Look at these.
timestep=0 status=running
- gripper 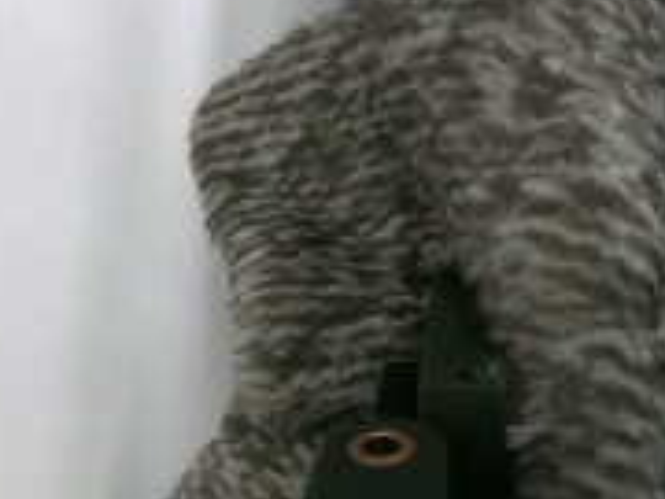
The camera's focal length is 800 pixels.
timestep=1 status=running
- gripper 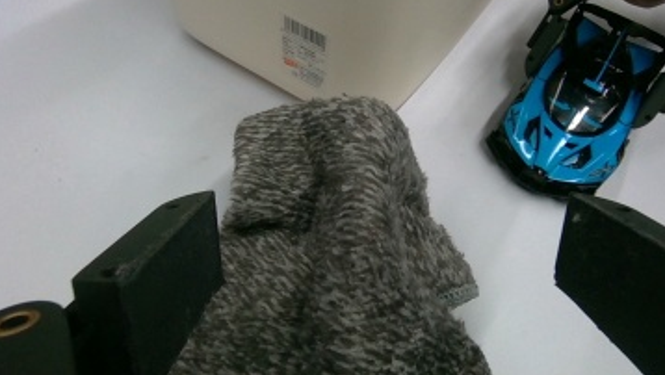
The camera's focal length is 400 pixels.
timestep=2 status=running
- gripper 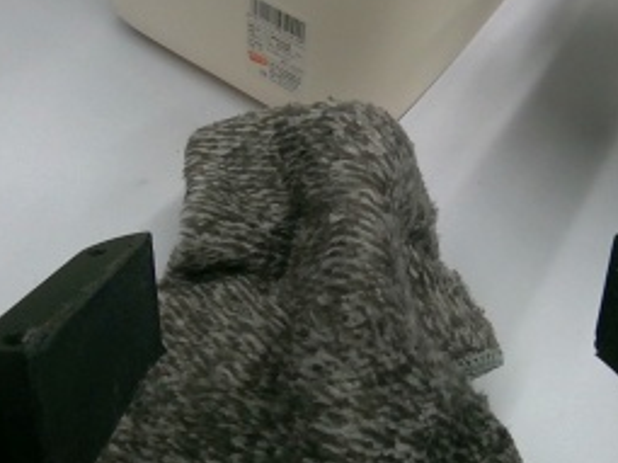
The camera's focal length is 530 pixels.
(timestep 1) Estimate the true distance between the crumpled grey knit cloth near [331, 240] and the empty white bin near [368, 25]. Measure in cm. 10.1
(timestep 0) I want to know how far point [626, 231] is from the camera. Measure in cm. 7.2
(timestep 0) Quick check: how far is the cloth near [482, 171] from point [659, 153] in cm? 1.8
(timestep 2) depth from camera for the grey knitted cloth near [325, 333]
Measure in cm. 11.0
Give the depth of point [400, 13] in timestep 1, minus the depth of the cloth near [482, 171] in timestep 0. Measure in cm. 9.1
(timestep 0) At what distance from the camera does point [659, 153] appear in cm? 7.7
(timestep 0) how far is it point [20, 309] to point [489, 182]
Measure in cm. 15.3
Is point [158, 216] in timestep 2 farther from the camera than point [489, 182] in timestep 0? yes
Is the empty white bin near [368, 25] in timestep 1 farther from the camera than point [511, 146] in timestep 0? yes
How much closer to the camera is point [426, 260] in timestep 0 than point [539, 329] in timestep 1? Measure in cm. 9.5
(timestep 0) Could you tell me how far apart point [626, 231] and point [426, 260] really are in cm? 2.5
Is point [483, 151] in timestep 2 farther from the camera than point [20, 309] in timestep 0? yes
